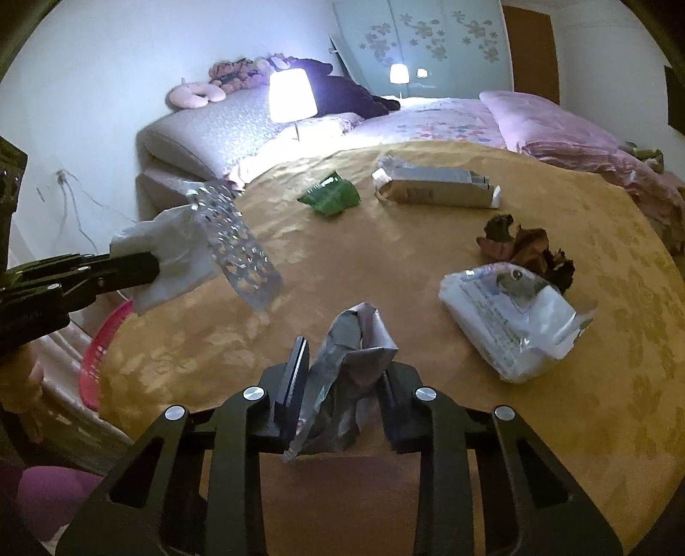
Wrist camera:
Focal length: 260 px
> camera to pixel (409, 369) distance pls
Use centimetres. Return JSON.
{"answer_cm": 9.2}
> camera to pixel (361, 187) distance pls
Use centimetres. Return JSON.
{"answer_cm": 28.9}
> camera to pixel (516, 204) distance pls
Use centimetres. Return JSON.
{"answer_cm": 21.6}
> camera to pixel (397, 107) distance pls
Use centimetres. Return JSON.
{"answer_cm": 149.7}
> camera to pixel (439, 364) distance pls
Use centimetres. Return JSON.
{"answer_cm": 12.9}
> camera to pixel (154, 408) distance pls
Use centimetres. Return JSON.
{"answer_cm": 13.3}
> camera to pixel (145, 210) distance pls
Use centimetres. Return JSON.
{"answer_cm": 101.2}
